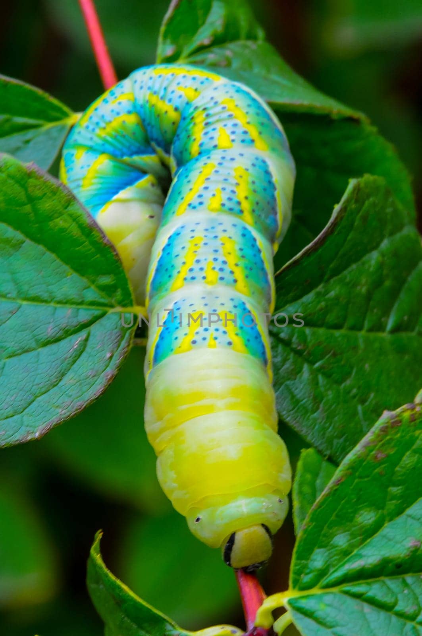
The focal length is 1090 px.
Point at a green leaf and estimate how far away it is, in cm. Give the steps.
Position in the image: (268, 78)
Edges: (207, 48), (363, 117)
Apparent size = sqrt((363 - 207)^2 + (117 - 48)^2) = 171 px
Actual size: about 2.6 cm
Distance = focal length * actual size / apparent size = 1090 * 2.6 / 171 = 16.6 cm
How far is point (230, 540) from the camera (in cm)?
12.0
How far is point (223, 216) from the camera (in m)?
0.140
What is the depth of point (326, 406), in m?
0.134
